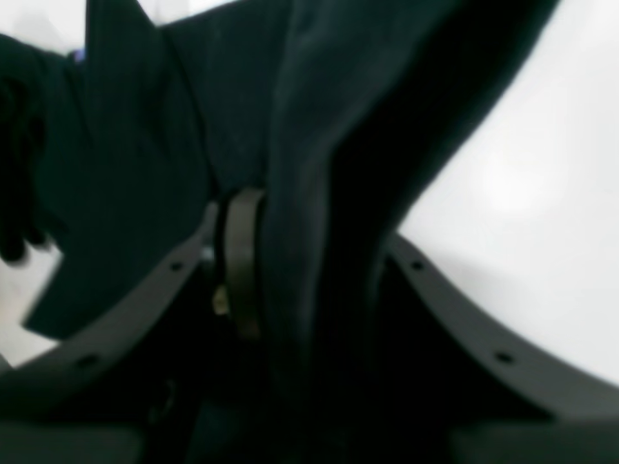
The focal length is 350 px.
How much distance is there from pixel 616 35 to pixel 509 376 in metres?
0.118

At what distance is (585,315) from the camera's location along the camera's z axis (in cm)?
12.1

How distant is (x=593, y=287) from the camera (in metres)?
0.120

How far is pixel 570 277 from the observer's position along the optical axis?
0.123 m

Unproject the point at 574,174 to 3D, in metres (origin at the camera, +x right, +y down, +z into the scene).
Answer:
(0.087, -0.019, 0.119)

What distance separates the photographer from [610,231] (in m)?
0.116

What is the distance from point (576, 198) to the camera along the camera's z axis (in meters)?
0.120

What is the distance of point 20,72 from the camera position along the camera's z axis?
237mm

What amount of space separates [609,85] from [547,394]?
111mm

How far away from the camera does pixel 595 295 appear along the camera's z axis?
0.393 feet

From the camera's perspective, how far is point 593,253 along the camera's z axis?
119 millimetres

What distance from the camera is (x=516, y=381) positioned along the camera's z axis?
0.052m

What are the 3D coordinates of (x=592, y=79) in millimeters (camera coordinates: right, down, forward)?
(90, -48, 114)

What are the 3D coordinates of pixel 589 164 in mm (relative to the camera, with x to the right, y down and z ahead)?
(90, -22, 117)
